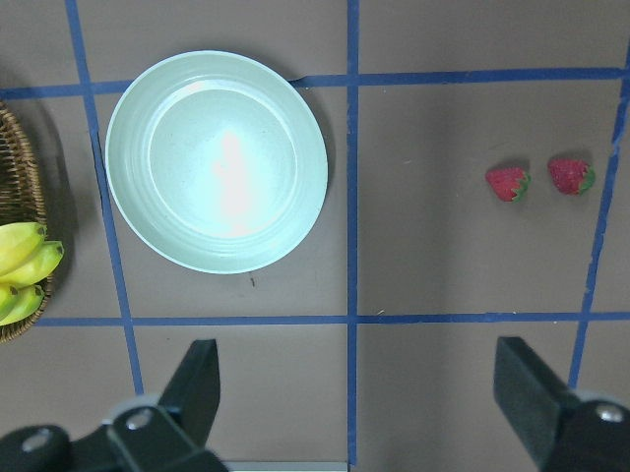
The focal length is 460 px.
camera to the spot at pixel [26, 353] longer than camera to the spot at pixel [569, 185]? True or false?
True.

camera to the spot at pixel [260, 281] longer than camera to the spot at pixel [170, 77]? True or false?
True.

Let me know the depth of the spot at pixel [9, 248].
14.4 inches.

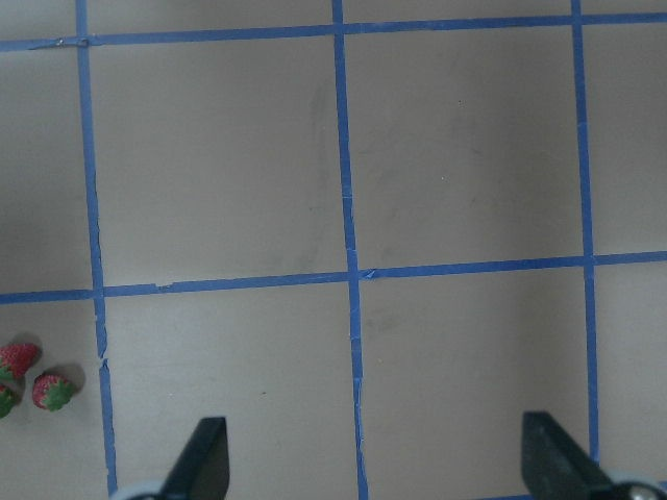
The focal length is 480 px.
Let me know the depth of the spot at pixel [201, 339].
18.3 inches.

